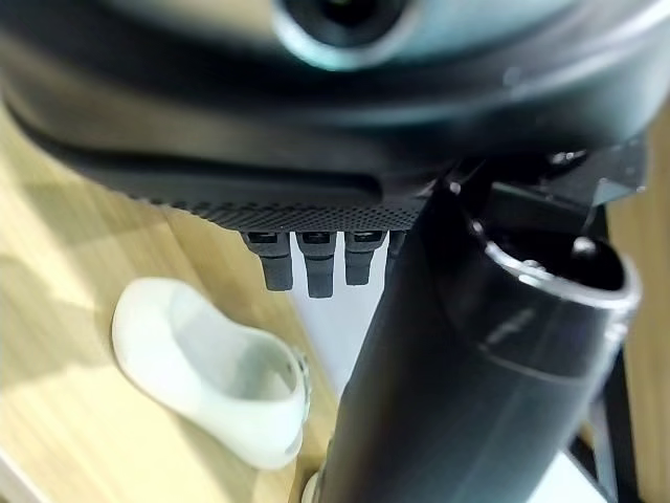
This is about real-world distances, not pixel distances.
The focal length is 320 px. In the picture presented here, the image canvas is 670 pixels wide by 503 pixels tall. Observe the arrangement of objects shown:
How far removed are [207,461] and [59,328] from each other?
0.150 metres

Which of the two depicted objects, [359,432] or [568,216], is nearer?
[568,216]

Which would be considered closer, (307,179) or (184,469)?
(307,179)

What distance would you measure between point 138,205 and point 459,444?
319mm

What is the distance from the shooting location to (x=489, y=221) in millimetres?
58

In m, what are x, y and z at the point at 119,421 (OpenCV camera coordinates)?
(-0.145, 0.098, 0.197)

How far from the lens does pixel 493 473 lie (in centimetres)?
6.4

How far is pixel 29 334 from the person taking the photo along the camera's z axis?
0.531 ft

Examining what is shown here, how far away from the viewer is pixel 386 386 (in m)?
0.070

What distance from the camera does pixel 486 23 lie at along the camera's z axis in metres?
0.039

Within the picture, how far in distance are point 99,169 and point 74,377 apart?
187 mm

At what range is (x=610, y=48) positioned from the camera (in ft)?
0.133

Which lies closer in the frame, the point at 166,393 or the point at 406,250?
the point at 406,250

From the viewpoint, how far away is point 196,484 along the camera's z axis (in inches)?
9.27

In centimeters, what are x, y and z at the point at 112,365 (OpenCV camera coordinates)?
(-15.5, 6.5, 20.4)

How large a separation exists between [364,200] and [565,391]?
5.1 centimetres

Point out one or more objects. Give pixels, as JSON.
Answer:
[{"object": "crooked slipper", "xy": [215, 381]}]

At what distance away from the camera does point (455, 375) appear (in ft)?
0.190
